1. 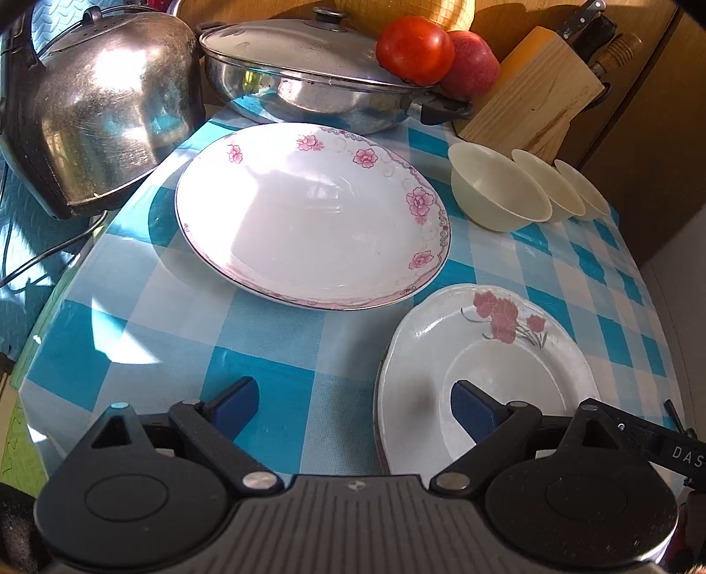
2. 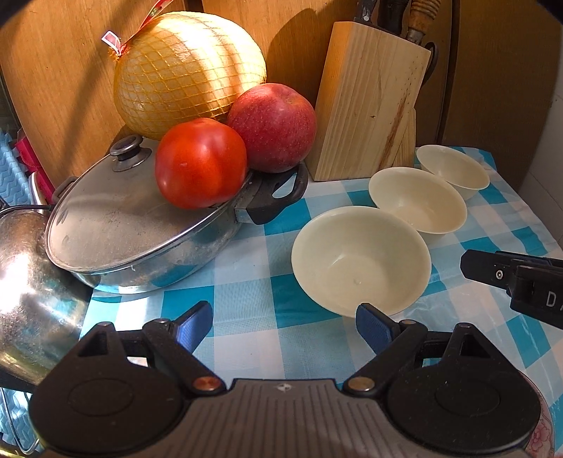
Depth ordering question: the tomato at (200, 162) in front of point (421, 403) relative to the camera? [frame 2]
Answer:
no
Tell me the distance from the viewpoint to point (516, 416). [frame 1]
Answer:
I'd estimate 3 in.
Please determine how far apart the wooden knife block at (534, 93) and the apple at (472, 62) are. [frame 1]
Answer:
Roughly 6 in.
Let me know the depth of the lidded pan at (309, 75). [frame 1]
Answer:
Its depth is about 8 in.
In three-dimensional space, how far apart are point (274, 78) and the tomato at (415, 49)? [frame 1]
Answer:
It comes to 5 in.
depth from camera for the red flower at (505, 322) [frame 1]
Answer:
Roughly 8 in.
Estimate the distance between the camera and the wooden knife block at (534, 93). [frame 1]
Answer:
Roughly 13 in from the viewpoint.
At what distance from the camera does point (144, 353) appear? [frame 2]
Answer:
About 3 in.
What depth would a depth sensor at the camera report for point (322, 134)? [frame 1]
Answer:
Estimated at 10 in.
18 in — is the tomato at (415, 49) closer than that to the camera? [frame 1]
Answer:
yes
